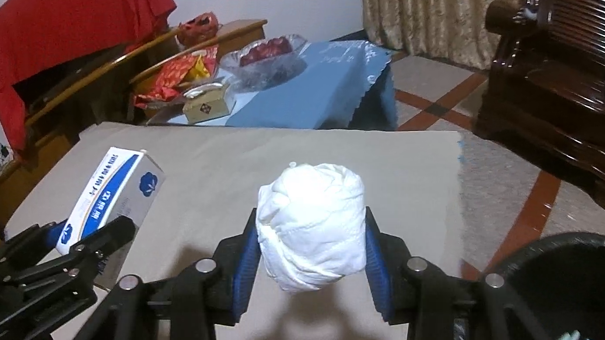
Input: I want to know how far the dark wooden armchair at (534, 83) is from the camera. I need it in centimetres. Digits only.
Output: 75.0
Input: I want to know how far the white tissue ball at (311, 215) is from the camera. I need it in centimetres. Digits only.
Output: 9.5
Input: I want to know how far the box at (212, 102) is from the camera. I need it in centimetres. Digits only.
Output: 60.3
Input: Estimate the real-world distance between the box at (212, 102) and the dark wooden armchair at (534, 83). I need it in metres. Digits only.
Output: 1.120
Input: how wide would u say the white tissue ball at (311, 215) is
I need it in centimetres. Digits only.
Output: 4.2
